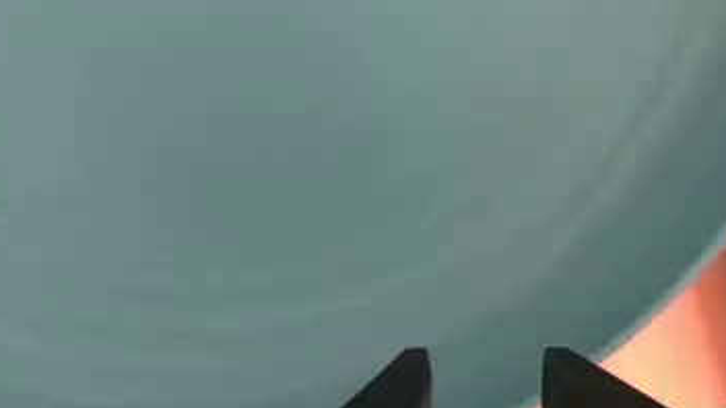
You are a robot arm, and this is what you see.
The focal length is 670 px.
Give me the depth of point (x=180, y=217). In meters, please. About 0.15 meters
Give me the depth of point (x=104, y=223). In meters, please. About 0.14 meters
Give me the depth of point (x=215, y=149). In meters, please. About 0.15 meters
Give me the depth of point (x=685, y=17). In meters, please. About 0.15 meters
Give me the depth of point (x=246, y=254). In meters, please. About 0.15 meters
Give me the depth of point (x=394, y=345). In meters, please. About 0.15 meters
